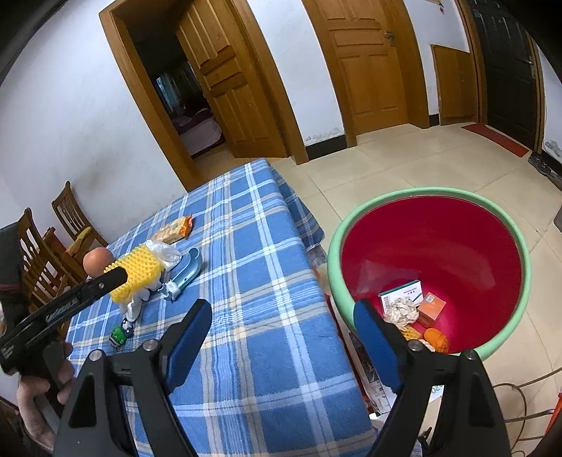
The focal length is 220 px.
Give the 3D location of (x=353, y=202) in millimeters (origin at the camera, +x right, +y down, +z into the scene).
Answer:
(388, -228, 1113)

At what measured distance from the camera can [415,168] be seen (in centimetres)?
115.0

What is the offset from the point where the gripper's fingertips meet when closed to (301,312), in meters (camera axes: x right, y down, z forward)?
(0.015, 0.020, 0.043)

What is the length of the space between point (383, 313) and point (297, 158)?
57.31 inches

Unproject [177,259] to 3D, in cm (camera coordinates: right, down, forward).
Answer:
(-14.6, 2.1, 27.8)

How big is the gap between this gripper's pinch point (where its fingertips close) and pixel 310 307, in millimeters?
52

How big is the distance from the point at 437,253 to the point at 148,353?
39.1 centimetres

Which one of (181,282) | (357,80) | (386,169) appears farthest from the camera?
(357,80)

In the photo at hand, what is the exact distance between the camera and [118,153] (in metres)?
1.187

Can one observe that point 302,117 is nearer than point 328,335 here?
No

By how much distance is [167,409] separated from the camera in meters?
0.042

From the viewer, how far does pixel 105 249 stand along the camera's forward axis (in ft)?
1.153

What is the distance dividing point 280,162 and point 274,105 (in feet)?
1.690

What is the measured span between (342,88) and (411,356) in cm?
173.8

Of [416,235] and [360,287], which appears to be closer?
[416,235]

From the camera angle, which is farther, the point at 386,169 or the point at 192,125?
the point at 192,125

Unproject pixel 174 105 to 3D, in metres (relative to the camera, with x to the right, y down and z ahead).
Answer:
(-1.844, -2.381, 2.794)

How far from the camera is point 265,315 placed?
0.596 feet

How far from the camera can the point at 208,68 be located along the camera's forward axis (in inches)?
55.53

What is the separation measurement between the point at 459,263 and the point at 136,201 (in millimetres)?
1977

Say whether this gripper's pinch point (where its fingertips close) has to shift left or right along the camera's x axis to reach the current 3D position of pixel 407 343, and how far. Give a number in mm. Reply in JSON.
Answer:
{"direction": "right", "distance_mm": 50}

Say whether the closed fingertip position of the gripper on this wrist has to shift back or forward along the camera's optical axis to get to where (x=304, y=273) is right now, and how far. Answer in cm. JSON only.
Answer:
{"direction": "forward", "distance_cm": 7.0}

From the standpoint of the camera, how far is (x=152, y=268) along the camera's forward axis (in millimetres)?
233

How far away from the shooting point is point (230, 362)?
16.0 centimetres

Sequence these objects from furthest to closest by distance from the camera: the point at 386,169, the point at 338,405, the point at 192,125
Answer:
the point at 192,125, the point at 386,169, the point at 338,405

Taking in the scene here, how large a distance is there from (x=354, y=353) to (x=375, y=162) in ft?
4.410

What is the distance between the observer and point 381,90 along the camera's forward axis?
1.443 metres
